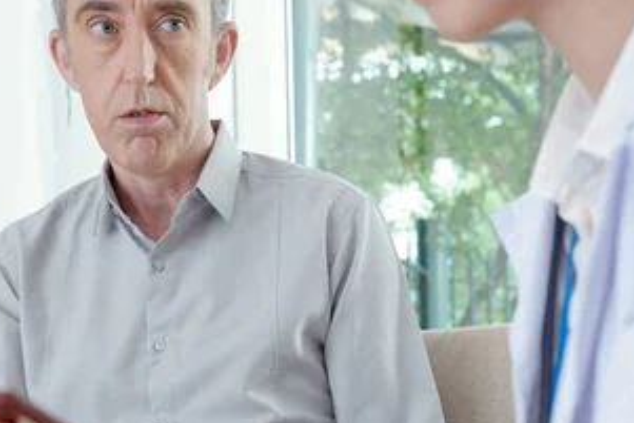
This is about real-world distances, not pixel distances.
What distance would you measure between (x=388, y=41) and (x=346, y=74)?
0.10 meters

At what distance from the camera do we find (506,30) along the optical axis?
2616 mm

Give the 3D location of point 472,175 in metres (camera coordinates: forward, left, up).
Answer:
(2.64, -0.28, 0.07)

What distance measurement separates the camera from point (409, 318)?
1725 millimetres

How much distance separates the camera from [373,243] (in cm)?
175

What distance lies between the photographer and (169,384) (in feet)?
5.56

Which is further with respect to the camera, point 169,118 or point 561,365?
point 169,118

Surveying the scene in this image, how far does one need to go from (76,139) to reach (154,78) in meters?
0.95

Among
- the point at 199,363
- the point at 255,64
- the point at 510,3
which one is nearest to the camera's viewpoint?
the point at 510,3

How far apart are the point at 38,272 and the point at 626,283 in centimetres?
124

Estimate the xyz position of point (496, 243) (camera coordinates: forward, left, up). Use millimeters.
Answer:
(2611, -321, -57)

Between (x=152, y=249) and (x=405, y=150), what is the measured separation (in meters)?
0.98

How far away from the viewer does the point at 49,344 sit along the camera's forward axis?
179 cm

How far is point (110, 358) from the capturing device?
173 centimetres

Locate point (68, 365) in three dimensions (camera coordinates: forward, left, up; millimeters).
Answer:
(1738, 305, -189)

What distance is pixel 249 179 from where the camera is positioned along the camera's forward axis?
1.83m

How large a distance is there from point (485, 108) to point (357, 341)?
3.42 feet

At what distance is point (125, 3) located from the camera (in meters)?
1.83

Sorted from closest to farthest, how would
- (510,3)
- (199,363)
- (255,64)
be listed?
(510,3) < (199,363) < (255,64)

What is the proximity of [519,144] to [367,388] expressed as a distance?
1048 mm

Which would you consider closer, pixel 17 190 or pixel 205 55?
pixel 205 55

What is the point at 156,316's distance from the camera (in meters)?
1.74
